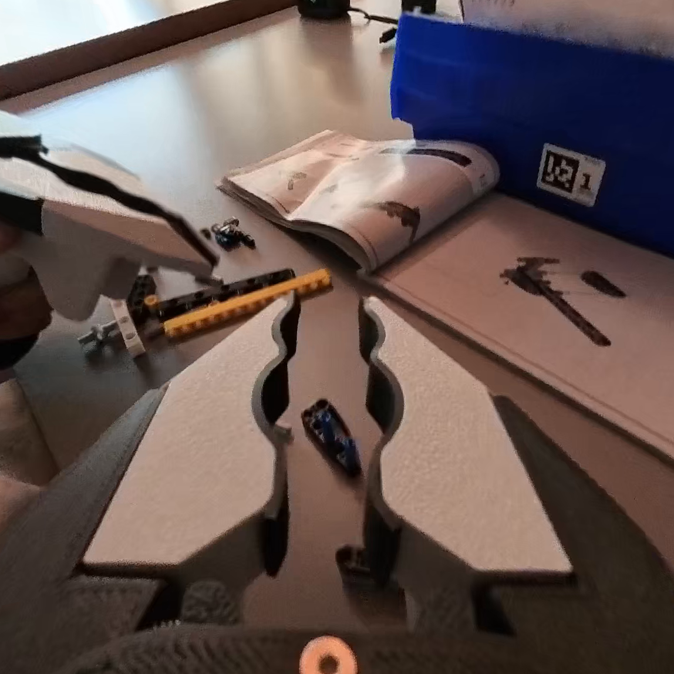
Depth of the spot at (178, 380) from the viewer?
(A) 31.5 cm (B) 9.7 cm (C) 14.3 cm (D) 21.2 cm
B
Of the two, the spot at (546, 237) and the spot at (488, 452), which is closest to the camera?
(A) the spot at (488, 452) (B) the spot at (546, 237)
A
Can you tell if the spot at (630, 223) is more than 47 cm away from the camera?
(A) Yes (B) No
B
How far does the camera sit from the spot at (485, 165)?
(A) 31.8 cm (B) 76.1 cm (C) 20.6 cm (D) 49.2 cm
A
